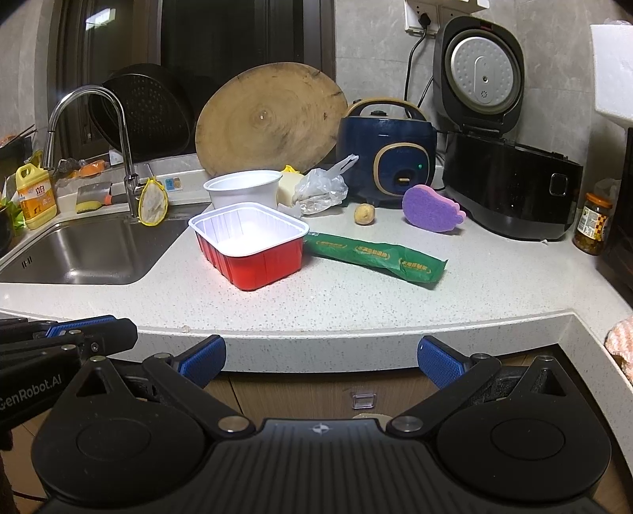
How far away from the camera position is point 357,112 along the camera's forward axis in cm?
55.6

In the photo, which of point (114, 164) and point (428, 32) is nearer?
point (428, 32)

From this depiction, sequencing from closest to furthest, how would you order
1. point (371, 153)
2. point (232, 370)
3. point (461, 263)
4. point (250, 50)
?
point (232, 370) → point (461, 263) → point (371, 153) → point (250, 50)

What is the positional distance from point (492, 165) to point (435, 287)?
28.5 cm

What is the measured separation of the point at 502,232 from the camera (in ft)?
1.556

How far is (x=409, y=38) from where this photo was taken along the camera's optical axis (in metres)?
0.584

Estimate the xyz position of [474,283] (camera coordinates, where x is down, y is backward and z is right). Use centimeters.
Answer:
(2.2, -35.1, 20.2)

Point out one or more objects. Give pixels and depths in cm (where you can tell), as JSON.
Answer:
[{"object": "crumpled clear plastic bag", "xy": [321, 188]}, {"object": "black rice cooker", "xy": [510, 178], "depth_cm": 42.4}, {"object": "round wooden board", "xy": [273, 119], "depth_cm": 65.7}, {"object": "blue cooker", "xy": [390, 154], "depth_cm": 51.1}, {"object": "purple sponge", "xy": [433, 214], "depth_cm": 47.7}, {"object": "red tray", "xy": [249, 247]}]

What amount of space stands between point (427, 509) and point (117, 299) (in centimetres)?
41.5

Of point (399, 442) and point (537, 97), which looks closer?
point (399, 442)

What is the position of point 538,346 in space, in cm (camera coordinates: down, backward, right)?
(10.2, -29.4, 28.0)

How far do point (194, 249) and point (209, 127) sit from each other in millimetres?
418

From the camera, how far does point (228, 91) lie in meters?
0.649

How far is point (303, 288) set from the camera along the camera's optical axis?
350mm

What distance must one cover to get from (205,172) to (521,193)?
0.768 metres

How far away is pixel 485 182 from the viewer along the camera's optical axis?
1.542 ft

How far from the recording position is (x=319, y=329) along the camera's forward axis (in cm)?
28.8

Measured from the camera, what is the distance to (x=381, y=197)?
0.573 meters
